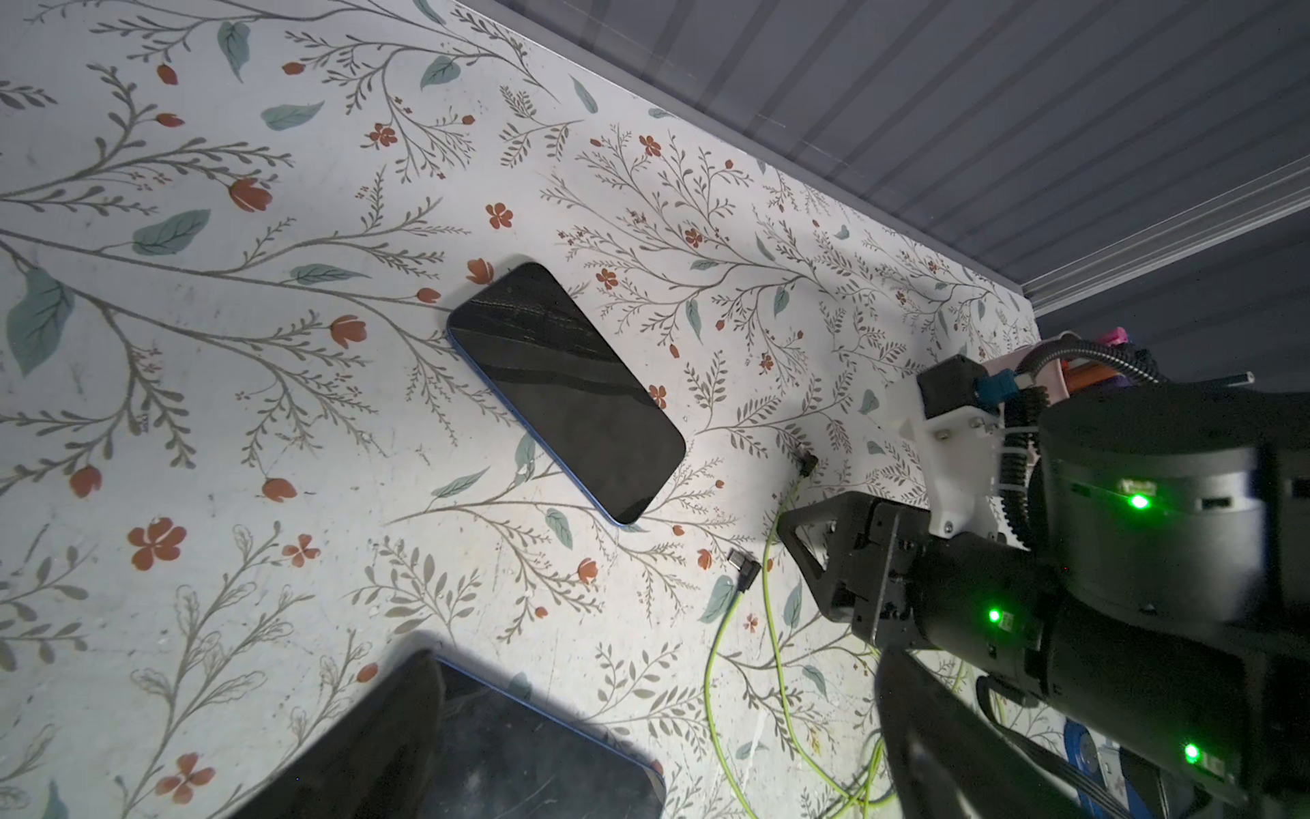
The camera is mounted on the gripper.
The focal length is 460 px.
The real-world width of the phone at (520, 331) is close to 7.0 centimeters.
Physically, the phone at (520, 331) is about 14.7 centimeters in length.
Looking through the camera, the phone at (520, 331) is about 25.8 centimeters away.
